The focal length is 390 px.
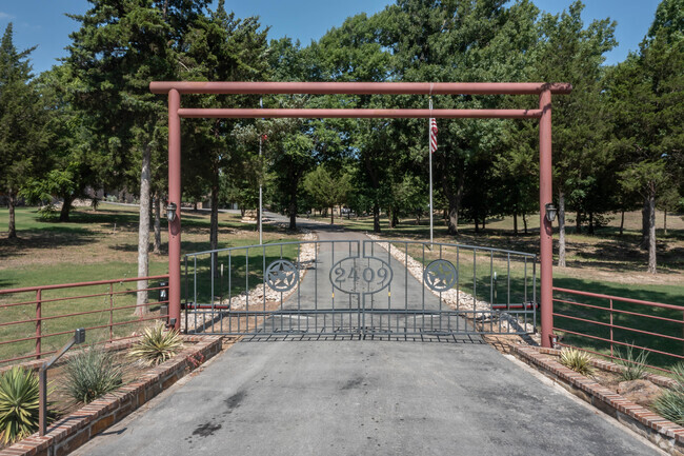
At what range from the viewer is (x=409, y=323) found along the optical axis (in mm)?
9469

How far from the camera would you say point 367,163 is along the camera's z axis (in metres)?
37.8

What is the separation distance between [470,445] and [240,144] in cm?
1331

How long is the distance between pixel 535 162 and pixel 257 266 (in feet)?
50.6

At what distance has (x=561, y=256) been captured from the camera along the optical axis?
837 inches

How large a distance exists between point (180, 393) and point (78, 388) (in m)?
1.25

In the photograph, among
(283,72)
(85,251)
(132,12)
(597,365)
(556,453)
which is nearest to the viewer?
(556,453)

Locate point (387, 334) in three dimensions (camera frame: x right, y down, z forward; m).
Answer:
(0.98, 2.28, 8.40)

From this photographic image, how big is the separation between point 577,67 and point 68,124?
120 feet

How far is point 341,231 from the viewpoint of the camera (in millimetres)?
39625

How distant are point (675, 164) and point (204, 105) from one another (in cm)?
2182

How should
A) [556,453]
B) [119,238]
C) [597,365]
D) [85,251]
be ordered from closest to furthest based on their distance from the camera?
1. [556,453]
2. [597,365]
3. [85,251]
4. [119,238]

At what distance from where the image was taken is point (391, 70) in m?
33.4

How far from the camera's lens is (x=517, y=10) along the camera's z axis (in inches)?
1358

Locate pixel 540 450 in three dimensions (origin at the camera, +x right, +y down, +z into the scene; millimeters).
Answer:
(2073, 2320, 4094)

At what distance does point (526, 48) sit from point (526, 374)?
125ft

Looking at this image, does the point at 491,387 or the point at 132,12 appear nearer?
the point at 491,387

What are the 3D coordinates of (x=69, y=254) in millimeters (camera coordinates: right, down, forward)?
(-15177, 1468, 21859)

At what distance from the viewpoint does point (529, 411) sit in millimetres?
4977

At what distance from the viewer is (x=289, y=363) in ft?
22.0

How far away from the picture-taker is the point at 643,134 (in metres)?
19.9

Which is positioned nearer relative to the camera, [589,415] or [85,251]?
[589,415]

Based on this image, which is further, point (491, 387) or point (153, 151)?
point (153, 151)
